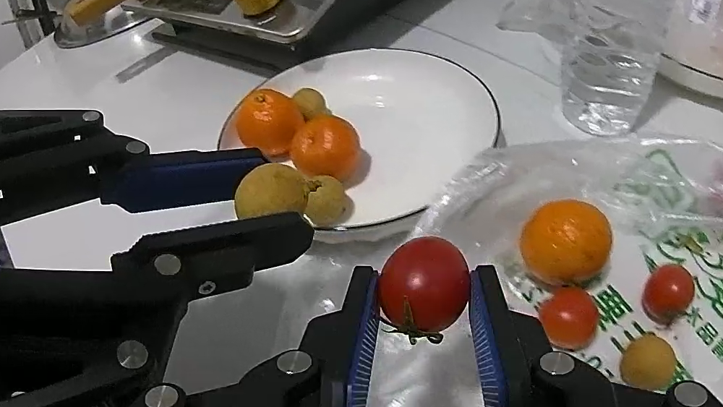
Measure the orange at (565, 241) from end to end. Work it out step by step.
Actual size: about 4.0 cm
Edge pixels: (565, 199), (565, 284)
Size in the image = 284 - 199 = 85 px
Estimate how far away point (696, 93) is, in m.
0.338
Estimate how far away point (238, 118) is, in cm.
26.9
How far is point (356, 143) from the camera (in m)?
0.255
